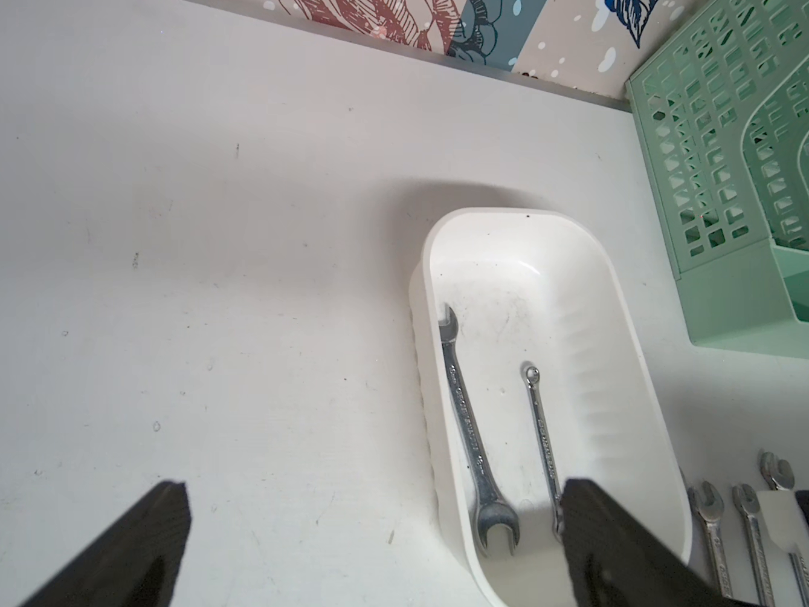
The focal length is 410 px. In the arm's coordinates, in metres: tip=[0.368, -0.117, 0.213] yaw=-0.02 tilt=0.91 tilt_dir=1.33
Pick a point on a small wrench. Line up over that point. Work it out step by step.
Small wrench: pixel (707, 506)
Where the gripper would land: (295, 470)
Offset right in the image ≈ 0.344 m
Offset up in the image ≈ -0.029 m
Image right, in the arm's axes = (cos(yaw), sin(yaw)) = (cos(-0.02), sin(-0.02)) = (1.000, -0.020)
Image up, in the arm's axes = (-sin(yaw), cos(yaw)) = (0.020, 1.000)
Move = offset right × image right + offset up × image up = 0.344 × (1.000, -0.020) + (-0.029) × (0.020, 1.000) = (0.343, -0.036) m
New position = tip + move = (0.368, -0.117) + (0.343, -0.036) = (0.711, -0.153) m
Length of the move = √(0.343² + (-0.036)²) = 0.345 m
Already lined up (within 0.02 m)? 0.345 ≥ 0.02, so no
